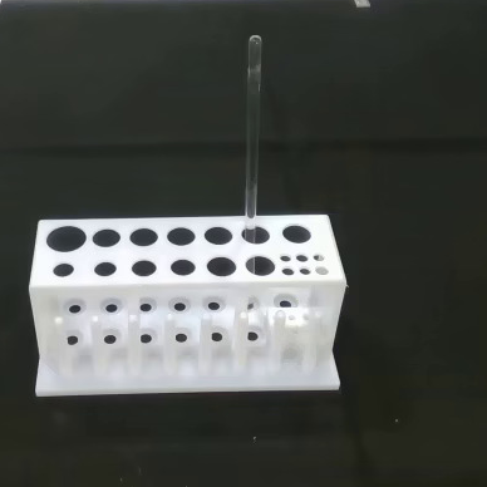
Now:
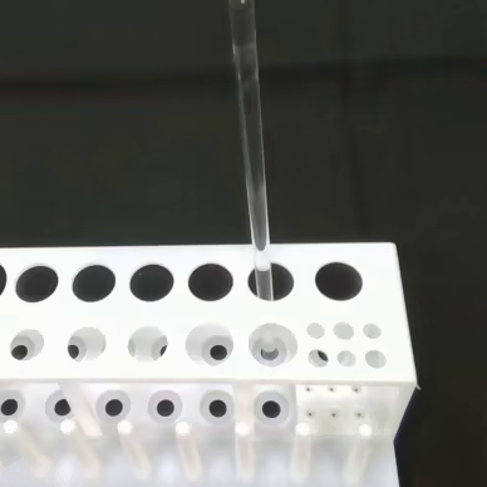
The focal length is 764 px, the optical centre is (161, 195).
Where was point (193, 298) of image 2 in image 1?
[209, 243]
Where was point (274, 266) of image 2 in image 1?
[257, 228]
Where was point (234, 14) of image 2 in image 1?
[251, 50]
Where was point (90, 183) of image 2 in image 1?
[114, 210]
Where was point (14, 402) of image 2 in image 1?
[75, 337]
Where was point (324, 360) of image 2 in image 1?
[291, 272]
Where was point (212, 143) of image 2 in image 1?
[198, 186]
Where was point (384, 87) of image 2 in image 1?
[311, 155]
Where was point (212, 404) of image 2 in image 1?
[212, 335]
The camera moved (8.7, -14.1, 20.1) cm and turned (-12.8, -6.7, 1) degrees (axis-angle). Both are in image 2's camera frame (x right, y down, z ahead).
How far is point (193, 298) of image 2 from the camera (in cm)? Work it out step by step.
In image 1: (209, 243)
Lens distortion: small
Corrected for the turn = (209, 243) rotated by (12.8, 6.7, -1) degrees = (301, 69)
Parallax in y = 69 - 298 = -229 px
Pixels from centre = 69 - 195 = -126 px
Depth = (focal length * move down - pixels from centre * move ahead) / parallax = (764 * (-14.1) - (-126) * 20.1) / (-229) = (-10772.4 - (-2532.6)) / (-229) = -8239.8 / (-229) = 36.0 cm
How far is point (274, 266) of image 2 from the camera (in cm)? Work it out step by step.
In image 1: (257, 228)
Lens distortion: small
Corrected for the turn = (257, 228) rotated by (12.8, 6.7, -1) degrees = (351, 52)
Parallax in y = 52 - 266 = -214 px
Pixels from centre = 52 - 195 = -143 px
Depth = (focal length * move down - pixels from centre * move ahead) / parallax = (764 * (-14.1) - (-143) * 20.1) / (-214) = (-10772.4 - (-2874.3)) / (-214) = -7898.1 / (-214) = 36.9 cm
